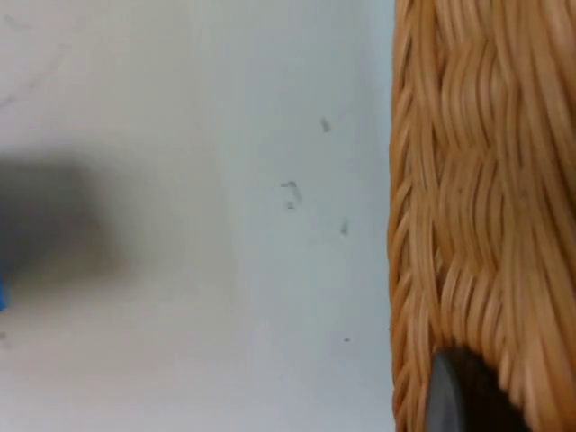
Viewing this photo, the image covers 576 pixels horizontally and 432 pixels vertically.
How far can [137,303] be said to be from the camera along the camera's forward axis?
23.2 centimetres

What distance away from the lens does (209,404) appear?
0.25m

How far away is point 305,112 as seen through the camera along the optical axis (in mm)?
296

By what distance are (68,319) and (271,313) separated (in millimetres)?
96

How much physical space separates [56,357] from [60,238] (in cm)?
4.5

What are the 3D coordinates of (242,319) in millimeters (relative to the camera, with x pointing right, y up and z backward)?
(-23, -45, -263)

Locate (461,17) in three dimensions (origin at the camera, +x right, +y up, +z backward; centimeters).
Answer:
(3.3, 4.1, -11.0)

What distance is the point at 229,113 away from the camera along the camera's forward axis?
266mm

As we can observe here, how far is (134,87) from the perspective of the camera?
0.778ft

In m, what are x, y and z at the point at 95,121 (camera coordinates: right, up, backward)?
(-0.079, 0.043, -0.226)

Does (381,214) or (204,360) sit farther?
(381,214)

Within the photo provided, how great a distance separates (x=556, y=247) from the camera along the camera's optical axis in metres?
0.09

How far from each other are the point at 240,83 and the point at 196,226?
0.247ft

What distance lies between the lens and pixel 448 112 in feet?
0.36

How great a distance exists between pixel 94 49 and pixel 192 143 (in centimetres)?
5.5

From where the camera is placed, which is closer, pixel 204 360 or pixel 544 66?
pixel 544 66

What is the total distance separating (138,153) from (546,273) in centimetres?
18.3

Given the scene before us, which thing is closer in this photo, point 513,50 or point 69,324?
point 513,50

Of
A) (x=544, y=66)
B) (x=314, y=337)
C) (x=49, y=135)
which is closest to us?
(x=544, y=66)

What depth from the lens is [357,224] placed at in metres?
0.32

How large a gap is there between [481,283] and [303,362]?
0.621 ft

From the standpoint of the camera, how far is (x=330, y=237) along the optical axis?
301mm

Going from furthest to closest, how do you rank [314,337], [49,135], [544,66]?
1. [314,337]
2. [49,135]
3. [544,66]
